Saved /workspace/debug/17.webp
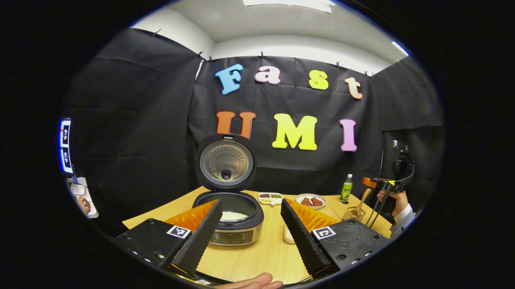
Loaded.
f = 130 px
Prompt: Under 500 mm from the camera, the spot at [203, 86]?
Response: Nope

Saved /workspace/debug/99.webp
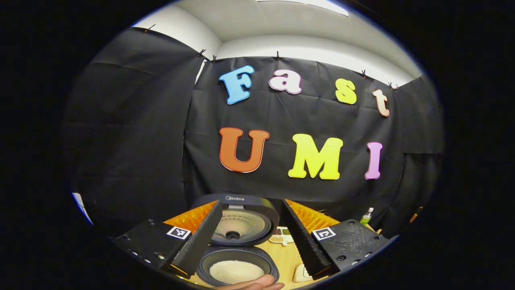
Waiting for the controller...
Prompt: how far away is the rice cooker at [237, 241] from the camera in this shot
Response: About 275 mm

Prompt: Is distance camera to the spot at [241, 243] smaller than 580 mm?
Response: Yep

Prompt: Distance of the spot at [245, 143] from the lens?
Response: About 756 mm

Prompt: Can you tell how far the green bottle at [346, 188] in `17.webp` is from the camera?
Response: About 605 mm

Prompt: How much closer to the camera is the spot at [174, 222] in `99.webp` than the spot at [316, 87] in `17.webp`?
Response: 814 mm

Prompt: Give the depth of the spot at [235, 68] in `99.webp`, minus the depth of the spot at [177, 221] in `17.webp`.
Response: 732 mm

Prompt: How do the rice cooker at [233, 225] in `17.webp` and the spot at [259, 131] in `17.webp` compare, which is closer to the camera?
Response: The rice cooker at [233, 225] in `17.webp`

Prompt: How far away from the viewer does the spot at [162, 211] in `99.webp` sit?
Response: About 593 mm

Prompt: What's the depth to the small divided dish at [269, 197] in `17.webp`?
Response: About 735 mm

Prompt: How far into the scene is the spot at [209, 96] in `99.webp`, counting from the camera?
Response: About 806 mm

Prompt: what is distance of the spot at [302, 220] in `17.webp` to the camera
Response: About 93 mm

